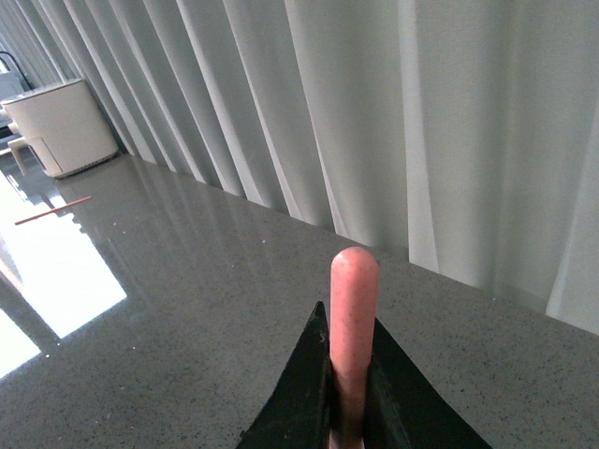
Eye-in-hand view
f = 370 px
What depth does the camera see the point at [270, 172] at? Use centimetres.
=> 77.5 cm
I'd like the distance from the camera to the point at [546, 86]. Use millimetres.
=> 361 mm
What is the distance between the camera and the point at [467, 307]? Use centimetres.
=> 49.1 cm
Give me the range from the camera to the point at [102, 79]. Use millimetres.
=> 1198 mm
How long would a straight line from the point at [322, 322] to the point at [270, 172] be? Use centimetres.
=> 70.5 cm
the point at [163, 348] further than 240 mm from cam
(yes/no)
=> yes
